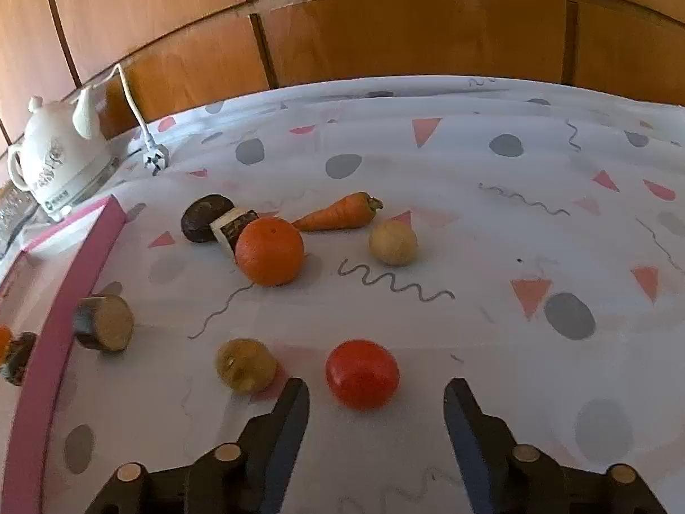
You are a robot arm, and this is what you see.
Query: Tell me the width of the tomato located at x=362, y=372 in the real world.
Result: 2.9 cm.
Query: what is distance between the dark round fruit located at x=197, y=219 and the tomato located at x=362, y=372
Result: 17.1 cm.
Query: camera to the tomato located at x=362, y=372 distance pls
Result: 12.9 cm.
